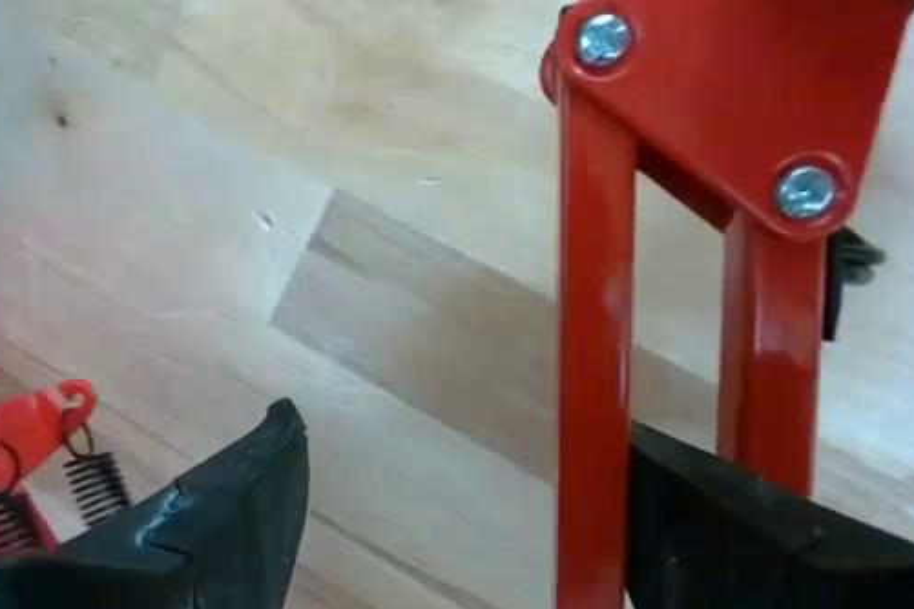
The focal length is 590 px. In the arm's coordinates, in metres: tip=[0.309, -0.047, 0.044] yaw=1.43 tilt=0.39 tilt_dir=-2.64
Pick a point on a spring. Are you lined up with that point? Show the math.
Spring: pixel (93, 471)
Going straight down, the gripper lands at: (480, 392)
Offset right in the picture ≈ -0.122 m
Offset up in the picture ≈ -0.030 m
Picture right, in the arm's axes = (cos(yaw), sin(yaw)) = (cos(1.43), sin(1.43)) = (0.140, 0.990)
Picture up, in the arm's axes = (-sin(yaw), cos(yaw)) = (-0.990, 0.140)
Move = offset right · picture right + offset up · picture up = -0.122 · (0.140, 0.990) + (-0.030) · (-0.990, 0.140) = (0.013, -0.125) m
New position = tip + move = (0.309, -0.047) + (0.013, -0.125) = (0.322, -0.172) m
Length of the move = √(0.013² + (-0.125)²) = 0.126 m
Lined up (within 0.02 m)? 0.126 ≥ 0.02, so no
